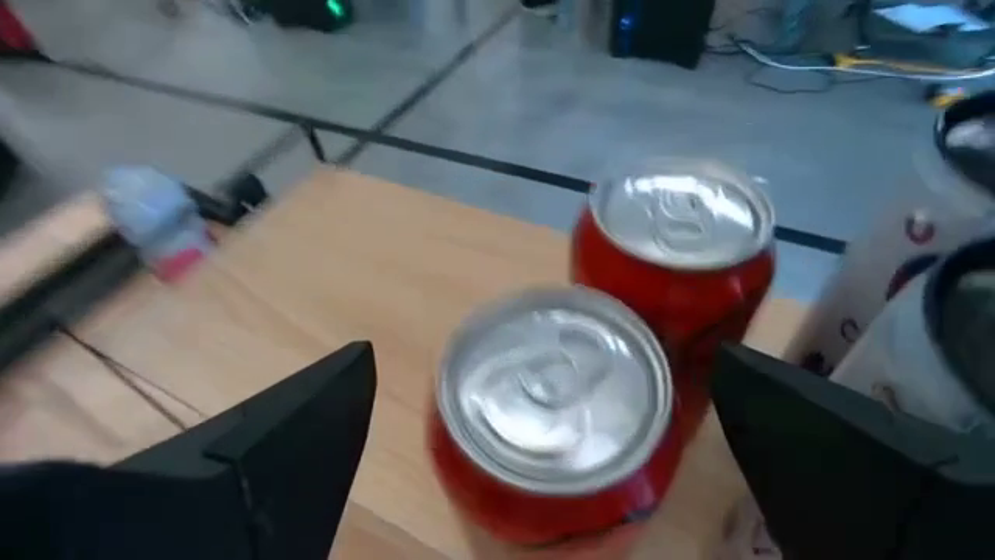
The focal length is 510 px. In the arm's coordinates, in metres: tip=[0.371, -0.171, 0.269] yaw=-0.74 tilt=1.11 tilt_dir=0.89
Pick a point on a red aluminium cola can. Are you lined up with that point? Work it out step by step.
Red aluminium cola can: pixel (552, 417)
Spot straight below the gripper: (548, 391)
Gap right in the picture: about 0.000 m
Gap up in the picture: about -0.006 m
Picture right, in the arm's axes = (cos(yaw), sin(yaw)) = (cos(-0.74), sin(-0.74)) = (0.738, -0.674)
Picture up, in the arm's axes = (-sin(yaw), cos(yaw)) = (0.674, 0.738)
Move = gap right * picture right + gap up * picture up = 0.000 * (0.738, -0.674) + (-0.006) * (0.674, 0.738) = (-0.004, -0.004) m
New position = tip + move = (0.371, -0.171) + (-0.004, -0.004) = (0.367, -0.175) m
Length of the move = sqrt((-0.004)^2 + (-0.004)^2) = 0.006 m
Lined up (within 0.02 m)? 0.006 < 0.02, so yes
